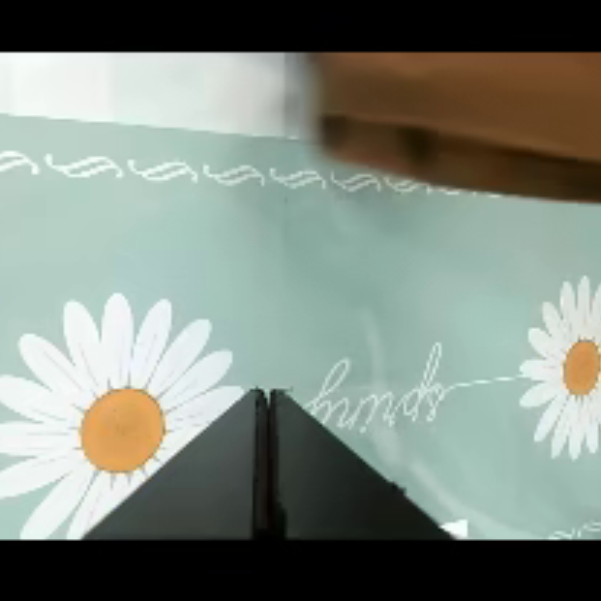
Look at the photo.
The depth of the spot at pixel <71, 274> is 28.3 cm.
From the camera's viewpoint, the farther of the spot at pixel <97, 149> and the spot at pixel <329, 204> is the spot at pixel <329, 204>.
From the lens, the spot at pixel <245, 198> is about 32.3 cm away.
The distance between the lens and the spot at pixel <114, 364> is 29.5 cm.
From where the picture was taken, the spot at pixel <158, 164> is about 29.9 cm away.
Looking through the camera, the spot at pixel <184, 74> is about 30.2 cm away.
